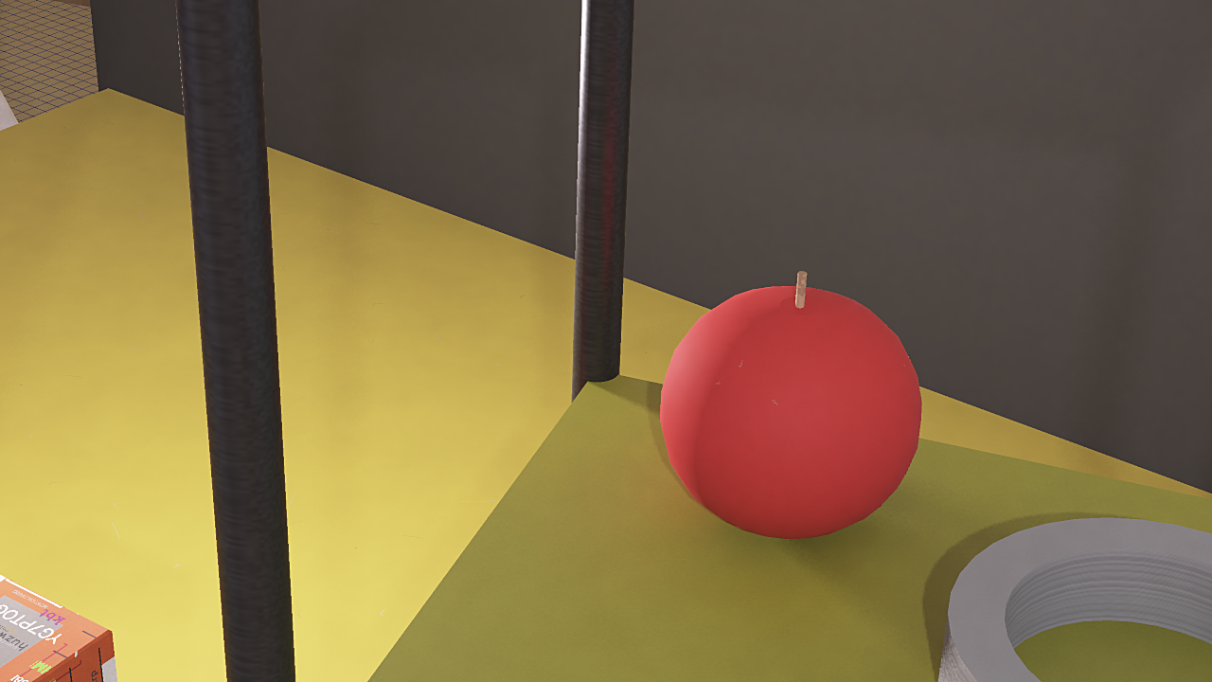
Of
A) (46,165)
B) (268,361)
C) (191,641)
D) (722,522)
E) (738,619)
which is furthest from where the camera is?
(46,165)

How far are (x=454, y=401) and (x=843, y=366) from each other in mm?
689

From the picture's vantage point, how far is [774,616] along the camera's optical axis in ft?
1.84

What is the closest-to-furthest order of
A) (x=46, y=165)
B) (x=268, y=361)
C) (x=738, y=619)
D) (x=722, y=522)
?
(x=268, y=361) < (x=738, y=619) < (x=722, y=522) < (x=46, y=165)

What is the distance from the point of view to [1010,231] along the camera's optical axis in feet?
3.87

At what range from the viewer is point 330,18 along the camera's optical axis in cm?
144.1

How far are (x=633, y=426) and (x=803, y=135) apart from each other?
0.62 meters

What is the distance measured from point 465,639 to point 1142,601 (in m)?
0.18

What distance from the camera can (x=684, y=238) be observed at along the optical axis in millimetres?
1327

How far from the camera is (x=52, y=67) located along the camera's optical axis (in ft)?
11.94

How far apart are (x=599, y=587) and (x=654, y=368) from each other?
0.70m

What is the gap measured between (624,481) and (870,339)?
93 millimetres

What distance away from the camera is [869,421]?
55.8 cm

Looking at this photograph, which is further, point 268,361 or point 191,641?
point 191,641

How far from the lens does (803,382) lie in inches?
21.83

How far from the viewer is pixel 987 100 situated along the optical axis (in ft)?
3.79

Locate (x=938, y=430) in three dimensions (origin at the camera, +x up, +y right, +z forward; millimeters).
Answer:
(-52, 195, 1217)

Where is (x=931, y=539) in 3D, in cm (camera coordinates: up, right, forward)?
(-5.7, 9.3, 59.6)

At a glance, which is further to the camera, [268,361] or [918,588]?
[918,588]

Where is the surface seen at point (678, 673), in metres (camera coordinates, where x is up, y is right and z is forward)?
(-0.086, 0.019, 0.540)

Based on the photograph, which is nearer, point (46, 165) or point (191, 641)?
point (191, 641)

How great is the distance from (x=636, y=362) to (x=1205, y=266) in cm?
34.7

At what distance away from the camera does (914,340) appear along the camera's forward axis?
125.0cm
